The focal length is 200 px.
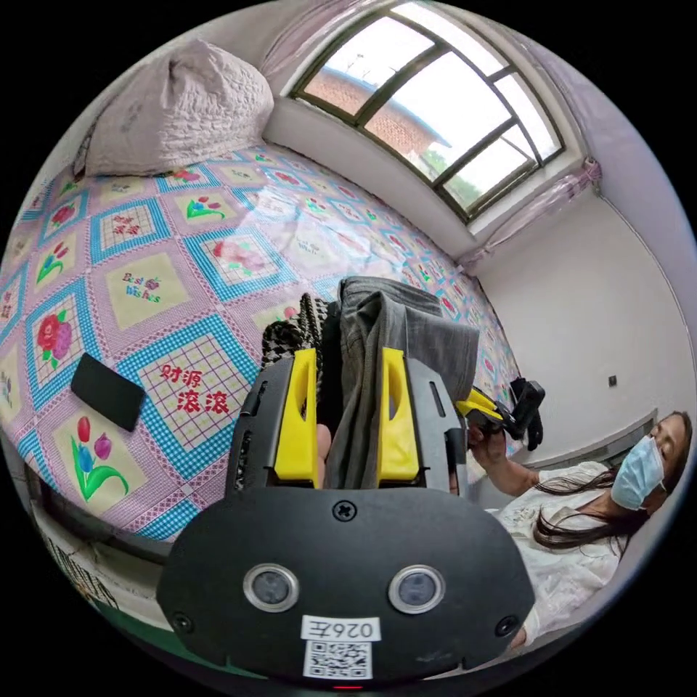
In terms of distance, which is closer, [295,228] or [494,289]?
[295,228]

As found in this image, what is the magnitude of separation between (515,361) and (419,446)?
234.2 centimetres

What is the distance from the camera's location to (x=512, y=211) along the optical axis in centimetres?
131.7

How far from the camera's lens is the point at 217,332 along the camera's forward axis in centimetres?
30.4

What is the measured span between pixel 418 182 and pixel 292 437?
201.4 cm

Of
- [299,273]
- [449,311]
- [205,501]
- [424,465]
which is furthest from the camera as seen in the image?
[449,311]

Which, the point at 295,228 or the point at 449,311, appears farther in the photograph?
the point at 449,311

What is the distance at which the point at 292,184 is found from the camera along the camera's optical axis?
699 mm

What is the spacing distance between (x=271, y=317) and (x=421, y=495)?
0.40 m

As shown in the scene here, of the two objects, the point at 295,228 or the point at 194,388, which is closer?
the point at 194,388

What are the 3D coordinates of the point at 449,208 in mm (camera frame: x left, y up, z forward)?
(-901, 1369, 1512)

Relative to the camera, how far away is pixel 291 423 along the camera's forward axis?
77 mm

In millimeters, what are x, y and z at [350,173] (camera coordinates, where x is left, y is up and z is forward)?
(22, 1419, 1231)

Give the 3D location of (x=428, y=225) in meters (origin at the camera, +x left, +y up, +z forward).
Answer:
(-0.737, 1.272, 1.707)

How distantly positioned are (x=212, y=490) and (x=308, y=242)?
2.135 ft

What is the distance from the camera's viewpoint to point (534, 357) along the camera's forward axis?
1.56m

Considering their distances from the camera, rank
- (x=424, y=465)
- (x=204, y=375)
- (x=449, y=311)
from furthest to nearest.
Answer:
(x=449, y=311) → (x=204, y=375) → (x=424, y=465)

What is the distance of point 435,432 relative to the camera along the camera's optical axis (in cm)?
7.4

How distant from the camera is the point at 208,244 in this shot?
1.162ft

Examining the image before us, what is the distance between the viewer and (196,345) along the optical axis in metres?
0.27

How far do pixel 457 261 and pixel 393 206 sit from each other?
3.212 ft

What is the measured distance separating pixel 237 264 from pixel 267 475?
1.515 ft

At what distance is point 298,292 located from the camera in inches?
18.25
